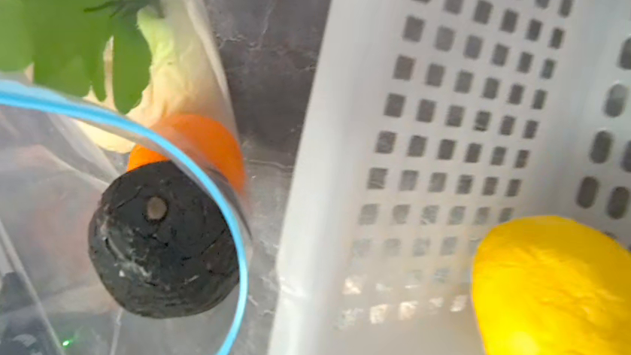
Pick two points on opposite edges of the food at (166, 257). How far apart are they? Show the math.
Real size: about 5.8 cm
Edge pixels: (120, 176), (199, 313)
Apparent size = sqrt((199 - 120)^2 + (313 - 176)^2) = 158 px
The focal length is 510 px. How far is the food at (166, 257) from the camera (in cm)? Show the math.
Depth = focal length * real size / apparent size = 510 * 5.8 / 158 = 18.7 cm
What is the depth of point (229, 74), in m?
0.324
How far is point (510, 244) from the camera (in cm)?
15.9
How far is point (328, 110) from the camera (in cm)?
14.1
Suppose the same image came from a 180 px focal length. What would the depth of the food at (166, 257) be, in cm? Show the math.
Depth = focal length * real size / apparent size = 180 * 5.8 / 158 = 6.6 cm
